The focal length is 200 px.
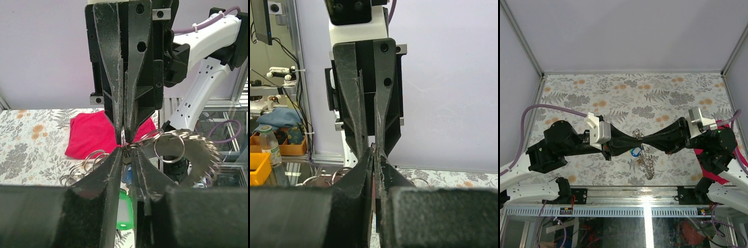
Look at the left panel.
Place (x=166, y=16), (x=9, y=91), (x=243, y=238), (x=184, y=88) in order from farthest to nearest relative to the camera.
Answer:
(x=9, y=91), (x=184, y=88), (x=166, y=16), (x=243, y=238)

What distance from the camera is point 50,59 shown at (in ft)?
2.557

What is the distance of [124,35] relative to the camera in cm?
17.1

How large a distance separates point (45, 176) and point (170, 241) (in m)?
0.683

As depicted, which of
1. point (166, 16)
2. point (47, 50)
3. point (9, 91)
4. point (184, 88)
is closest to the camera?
point (166, 16)

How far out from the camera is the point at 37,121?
84.4cm

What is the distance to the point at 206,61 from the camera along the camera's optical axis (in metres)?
0.480

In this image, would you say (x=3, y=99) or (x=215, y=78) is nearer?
(x=215, y=78)

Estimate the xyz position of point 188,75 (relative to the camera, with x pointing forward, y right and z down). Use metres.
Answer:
(0.773, 0.250, -0.189)

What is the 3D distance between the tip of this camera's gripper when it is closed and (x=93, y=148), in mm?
550

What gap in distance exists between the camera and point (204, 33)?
36.7 cm

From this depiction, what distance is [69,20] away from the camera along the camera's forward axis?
0.672 meters

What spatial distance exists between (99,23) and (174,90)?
0.700m

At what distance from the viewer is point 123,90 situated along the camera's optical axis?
15.3 centimetres

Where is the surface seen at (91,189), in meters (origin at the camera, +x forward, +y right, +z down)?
(0.073, -0.012, 0.024)

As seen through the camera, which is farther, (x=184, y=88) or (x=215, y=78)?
(x=184, y=88)

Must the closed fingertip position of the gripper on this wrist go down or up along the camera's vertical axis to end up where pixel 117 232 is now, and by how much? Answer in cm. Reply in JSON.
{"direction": "down", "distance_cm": 25.1}

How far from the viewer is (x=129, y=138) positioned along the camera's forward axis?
13.7 centimetres

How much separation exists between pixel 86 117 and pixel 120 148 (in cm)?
67.6

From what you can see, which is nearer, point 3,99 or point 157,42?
point 157,42

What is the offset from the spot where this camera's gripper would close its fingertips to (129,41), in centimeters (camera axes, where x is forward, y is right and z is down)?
(1.6, 0.3, -8.8)

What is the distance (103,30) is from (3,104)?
3.127 feet

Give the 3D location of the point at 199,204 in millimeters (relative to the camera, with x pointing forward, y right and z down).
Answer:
(31, 12, 13)

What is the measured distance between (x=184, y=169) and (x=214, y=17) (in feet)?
1.282

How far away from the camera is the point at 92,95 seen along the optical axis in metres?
0.219

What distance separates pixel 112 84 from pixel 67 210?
12.9cm

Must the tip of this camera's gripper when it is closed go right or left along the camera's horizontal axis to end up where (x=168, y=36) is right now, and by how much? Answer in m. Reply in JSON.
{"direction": "right", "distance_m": 0.061}
